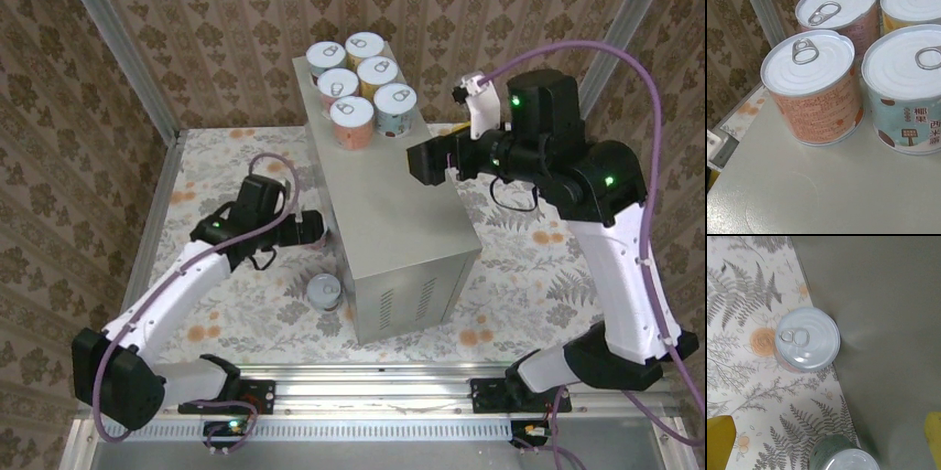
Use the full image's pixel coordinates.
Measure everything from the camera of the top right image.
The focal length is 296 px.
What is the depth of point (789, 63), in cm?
23.3
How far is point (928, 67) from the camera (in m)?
0.193
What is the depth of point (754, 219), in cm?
23.1
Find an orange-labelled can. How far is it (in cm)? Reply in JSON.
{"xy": [815, 105], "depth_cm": 21.6}
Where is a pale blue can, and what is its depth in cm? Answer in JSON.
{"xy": [920, 116], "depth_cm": 19.4}
